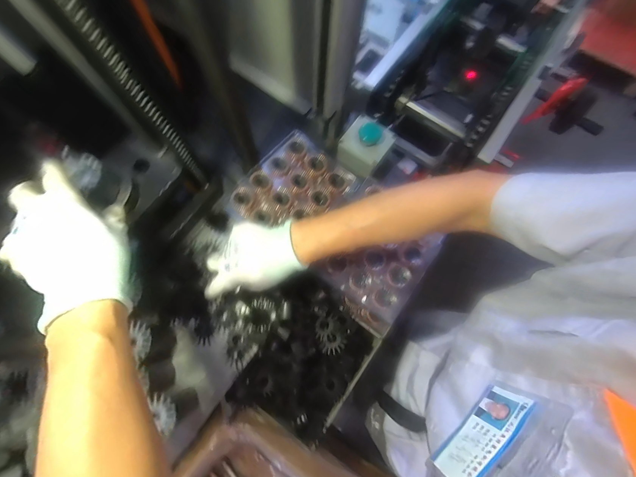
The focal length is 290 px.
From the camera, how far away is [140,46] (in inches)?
15.68

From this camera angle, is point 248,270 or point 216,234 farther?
point 216,234

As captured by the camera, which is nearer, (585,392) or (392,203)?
(585,392)

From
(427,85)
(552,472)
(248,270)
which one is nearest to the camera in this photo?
(552,472)

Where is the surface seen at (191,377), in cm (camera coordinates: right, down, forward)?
(-19.9, 21.8, 46.0)

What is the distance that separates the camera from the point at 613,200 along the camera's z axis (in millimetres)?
230

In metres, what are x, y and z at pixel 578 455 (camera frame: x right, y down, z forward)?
(0.164, 0.137, 0.184)

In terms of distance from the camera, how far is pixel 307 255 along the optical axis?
0.351 meters

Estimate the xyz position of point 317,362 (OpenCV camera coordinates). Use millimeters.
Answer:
(-1, 201, 475)

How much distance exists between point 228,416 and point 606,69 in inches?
89.88

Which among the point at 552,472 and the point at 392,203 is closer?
the point at 552,472

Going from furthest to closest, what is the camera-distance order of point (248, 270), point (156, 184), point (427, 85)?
point (427, 85) → point (156, 184) → point (248, 270)

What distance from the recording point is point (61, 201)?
10.29 inches

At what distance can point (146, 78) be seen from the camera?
1.428 ft

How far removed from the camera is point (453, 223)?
1.073ft

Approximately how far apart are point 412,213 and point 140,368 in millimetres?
399

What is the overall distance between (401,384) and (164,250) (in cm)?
45.9

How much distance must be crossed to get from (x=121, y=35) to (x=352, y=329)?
538 millimetres

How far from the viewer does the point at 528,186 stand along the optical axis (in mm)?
277

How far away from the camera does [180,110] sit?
1.652 feet

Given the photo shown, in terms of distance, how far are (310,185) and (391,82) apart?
0.269m

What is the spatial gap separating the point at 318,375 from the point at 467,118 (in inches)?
28.59

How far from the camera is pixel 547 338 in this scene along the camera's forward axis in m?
0.241
